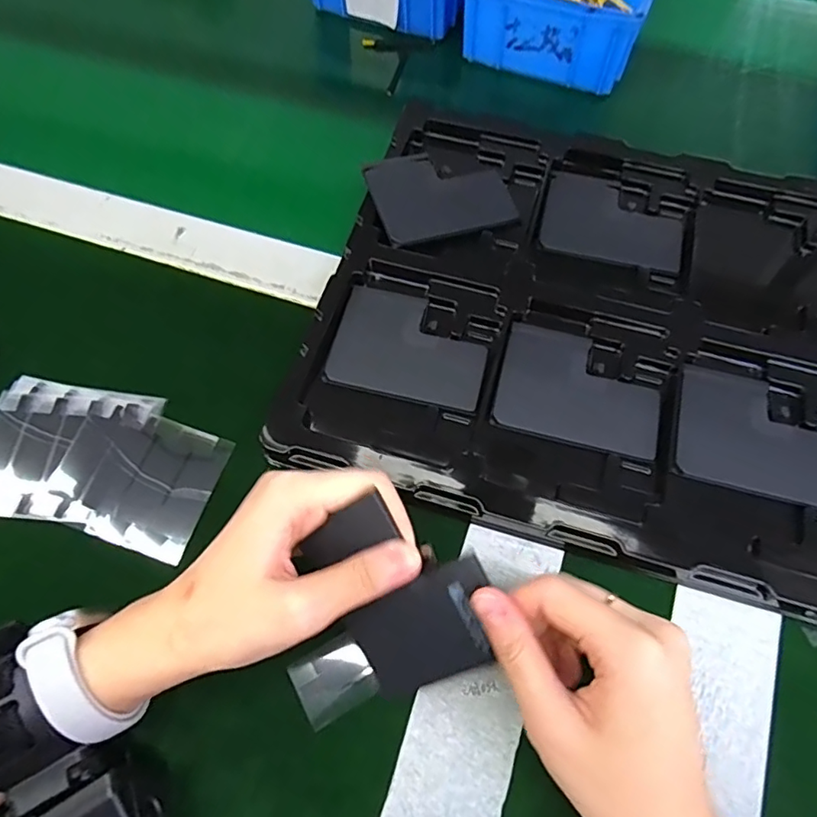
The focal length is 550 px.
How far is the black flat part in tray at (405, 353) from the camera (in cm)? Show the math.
Edge pixels: (337, 330), (486, 364)
True size ≈ 9.1 cm
Size in pixels = √((486 − 337)² + (364 − 330)²) = 153 px
Depth = focal length × true size ÷ size in pixels = 550 × 9.1 ÷ 153 = 32.7 cm
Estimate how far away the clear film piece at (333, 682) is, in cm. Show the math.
Edge pixels: (299, 701), (367, 659)
True size ≈ 3.9 cm
Size in pixels = √((367 − 299)² + (701 − 659)²) = 80 px
Depth = focal length × true size ÷ size in pixels = 550 × 3.9 ÷ 80 = 26.8 cm
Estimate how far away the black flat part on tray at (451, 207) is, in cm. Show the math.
Edge pixels: (374, 207), (503, 181)
True size ≈ 8.8 cm
Size in pixels = √((503 − 374)² + (207 − 181)²) = 132 px
Depth = focal length × true size ÷ size in pixels = 550 × 8.8 ÷ 132 = 36.7 cm
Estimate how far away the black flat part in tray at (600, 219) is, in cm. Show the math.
Edge pixels: (543, 208), (682, 237)
True size ≈ 9.4 cm
Size in pixels = √((682 − 543)² + (237 − 208)²) = 142 px
Depth = focal length × true size ÷ size in pixels = 550 × 9.4 ÷ 142 = 36.4 cm
